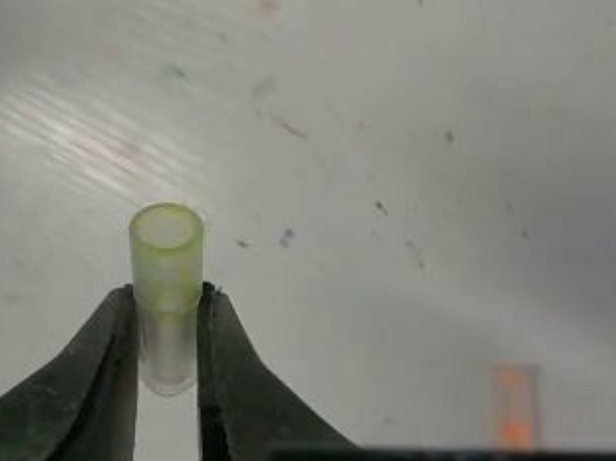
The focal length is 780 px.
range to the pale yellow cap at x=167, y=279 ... 5.3 in
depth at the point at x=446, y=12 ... 10.4 in
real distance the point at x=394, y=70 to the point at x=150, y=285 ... 6.3 in
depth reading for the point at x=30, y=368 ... 12.2 in
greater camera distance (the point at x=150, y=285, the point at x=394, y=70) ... the point at x=394, y=70
